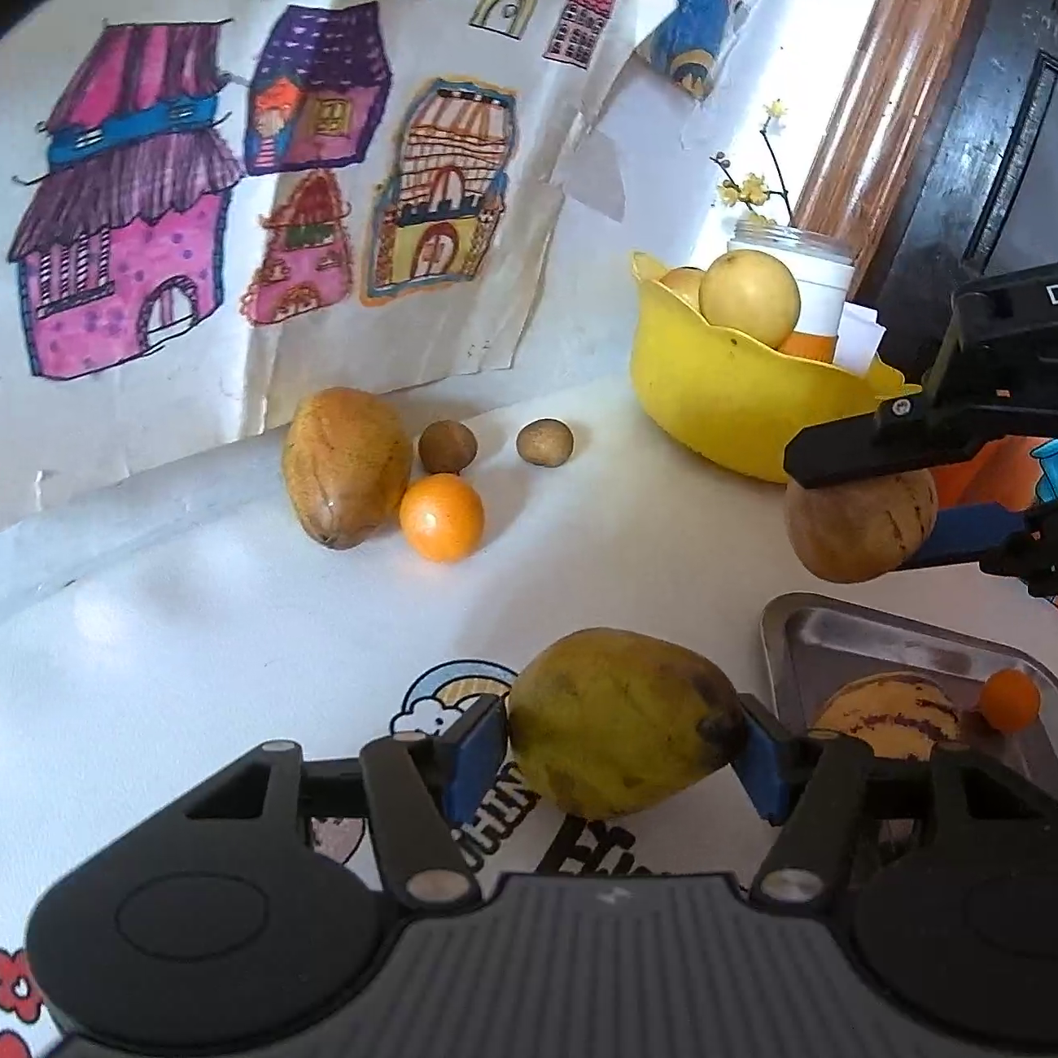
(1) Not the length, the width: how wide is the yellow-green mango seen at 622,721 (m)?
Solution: 0.051 meters
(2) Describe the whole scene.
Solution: A gripper in the foreground holds a fruit over a white tabletop with printed cartoon designs, while another gripper on the right holds a round brownish fruit. More fruit sits on the table, in a yellow bowl and on a metal tray. Colorful drawings of houses decorate the wall behind, and a white container with yellow flowers stands near the bowl.
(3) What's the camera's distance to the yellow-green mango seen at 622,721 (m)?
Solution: 0.123 meters
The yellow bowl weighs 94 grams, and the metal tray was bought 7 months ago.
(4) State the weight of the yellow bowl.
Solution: The yellow bowl weighs 94 grams.
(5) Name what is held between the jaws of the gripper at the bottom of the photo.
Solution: A yellow-green mango-like fruit
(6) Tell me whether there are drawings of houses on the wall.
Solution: Yes, there are.
